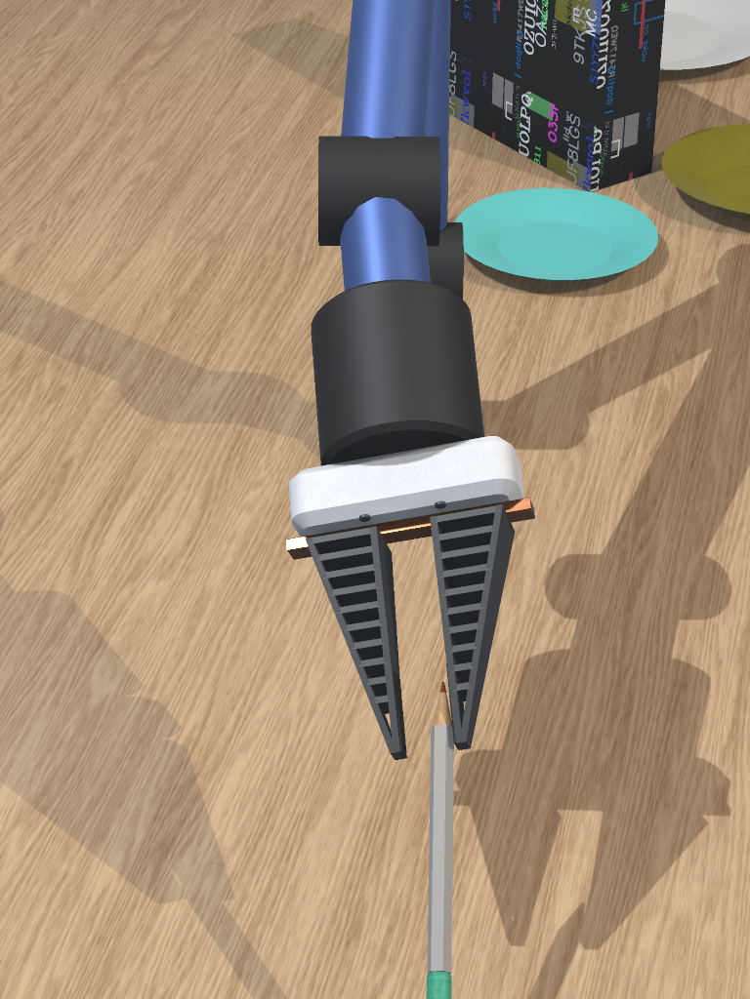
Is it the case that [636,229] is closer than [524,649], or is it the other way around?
[524,649]

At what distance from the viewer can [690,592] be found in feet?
4.146

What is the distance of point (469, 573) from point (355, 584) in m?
0.054

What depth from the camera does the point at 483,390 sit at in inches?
56.82

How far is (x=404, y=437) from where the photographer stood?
1.018 m

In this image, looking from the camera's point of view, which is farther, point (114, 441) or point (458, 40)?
point (458, 40)

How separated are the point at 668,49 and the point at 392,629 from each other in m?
1.011

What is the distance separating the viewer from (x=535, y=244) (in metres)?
1.602

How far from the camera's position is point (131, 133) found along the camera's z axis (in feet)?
5.778

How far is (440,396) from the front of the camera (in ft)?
3.347

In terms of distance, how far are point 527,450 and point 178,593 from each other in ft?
0.812

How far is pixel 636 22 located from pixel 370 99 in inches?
22.55

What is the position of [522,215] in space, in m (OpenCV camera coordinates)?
(0.104, -0.200, 1.632)

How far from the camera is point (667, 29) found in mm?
1934

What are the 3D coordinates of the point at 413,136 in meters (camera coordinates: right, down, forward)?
(0.018, -0.173, 1.104)

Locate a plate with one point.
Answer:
(557, 233)

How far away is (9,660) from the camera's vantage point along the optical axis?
120.7 centimetres

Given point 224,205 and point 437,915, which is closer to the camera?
point 437,915
